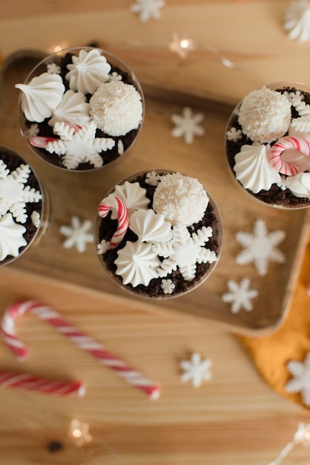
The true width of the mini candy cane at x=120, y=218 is 15 mm.
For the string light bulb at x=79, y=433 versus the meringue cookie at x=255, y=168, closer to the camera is the meringue cookie.
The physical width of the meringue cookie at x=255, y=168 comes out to 28 mm.
